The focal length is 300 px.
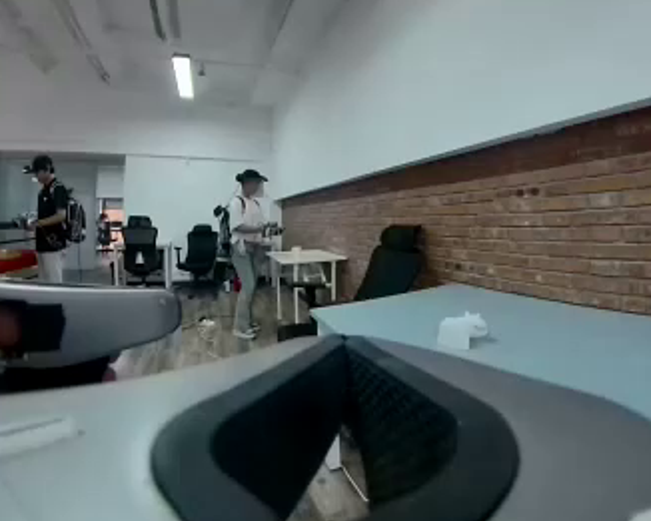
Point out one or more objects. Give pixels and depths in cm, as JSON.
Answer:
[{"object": "soap", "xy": [460, 332], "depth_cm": 76.9}]

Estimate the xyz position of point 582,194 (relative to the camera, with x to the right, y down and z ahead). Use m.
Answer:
(0.919, -0.189, 0.847)

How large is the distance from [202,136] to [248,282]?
9.457 feet

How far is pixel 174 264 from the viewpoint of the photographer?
442.8cm

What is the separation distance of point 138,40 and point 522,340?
179.13 inches

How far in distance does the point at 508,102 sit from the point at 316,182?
2162 mm

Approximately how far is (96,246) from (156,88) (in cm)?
304.3

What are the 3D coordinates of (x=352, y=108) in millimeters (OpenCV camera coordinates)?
(203, -1166, 2106)

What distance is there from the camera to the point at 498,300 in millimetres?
1145

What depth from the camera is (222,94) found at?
4085 mm

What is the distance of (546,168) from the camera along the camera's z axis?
0.96 m

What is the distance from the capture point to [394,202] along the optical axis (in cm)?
196.6

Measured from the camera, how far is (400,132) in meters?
1.60

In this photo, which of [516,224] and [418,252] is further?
[418,252]

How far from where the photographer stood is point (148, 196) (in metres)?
4.25

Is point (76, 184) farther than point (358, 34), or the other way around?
point (76, 184)

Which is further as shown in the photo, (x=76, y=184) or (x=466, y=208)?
(x=76, y=184)

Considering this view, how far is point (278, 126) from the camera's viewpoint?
171.00 inches
